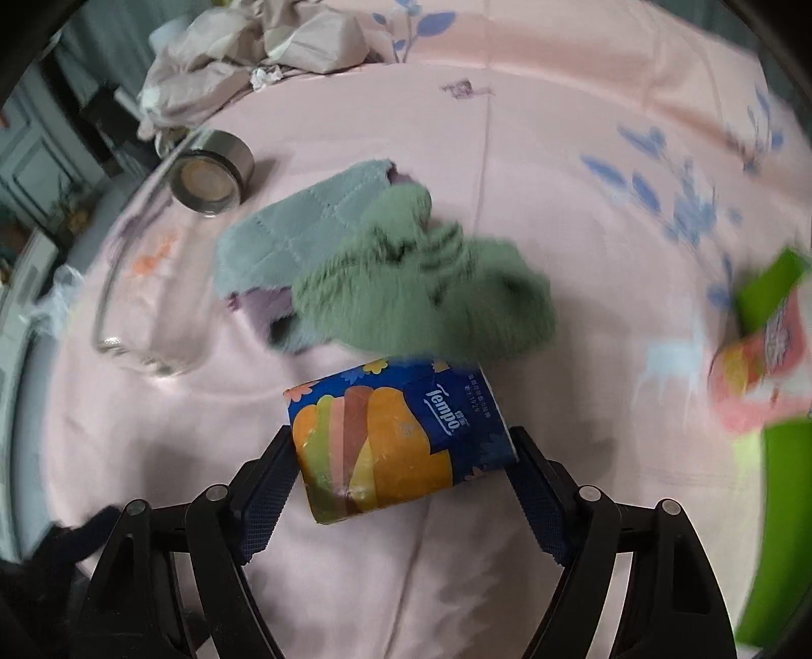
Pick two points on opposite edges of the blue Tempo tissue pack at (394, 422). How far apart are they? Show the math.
Actual size ≈ 5.0 cm
Edge pixels: (374, 361), (419, 499)
Size in pixels = sqrt((419 - 374)^2 + (499 - 361)^2) = 145 px
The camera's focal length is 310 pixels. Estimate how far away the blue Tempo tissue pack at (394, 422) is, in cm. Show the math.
Depth = focal length * actual size / size in pixels = 310 * 5.0 / 145 = 10.7 cm
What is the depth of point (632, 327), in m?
0.133
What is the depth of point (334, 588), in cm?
10.3
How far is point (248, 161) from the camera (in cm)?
18.2
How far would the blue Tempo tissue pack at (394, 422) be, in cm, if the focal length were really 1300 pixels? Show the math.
Depth = focal length * actual size / size in pixels = 1300 * 5.0 / 145 = 44.8 cm
